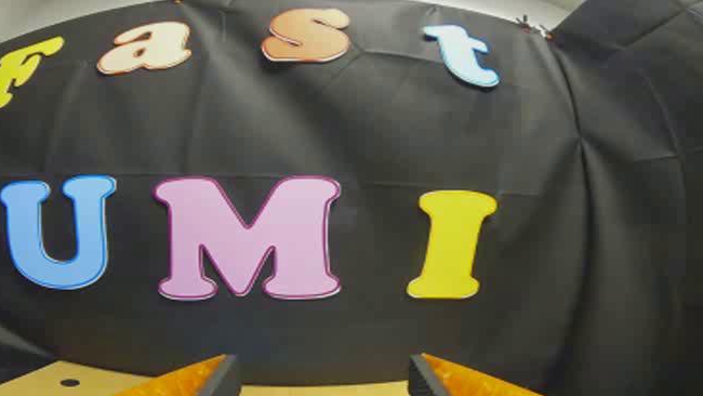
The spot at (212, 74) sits 27 inches from the camera.
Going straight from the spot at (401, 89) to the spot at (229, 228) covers 20 inches.
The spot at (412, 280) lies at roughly 28 inches from the camera.
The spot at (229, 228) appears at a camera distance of 26 inches.
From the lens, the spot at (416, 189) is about 28 inches away.
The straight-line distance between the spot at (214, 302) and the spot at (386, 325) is 15 inches.
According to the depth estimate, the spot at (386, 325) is 28 inches from the camera.
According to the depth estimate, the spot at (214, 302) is 26 inches from the camera.
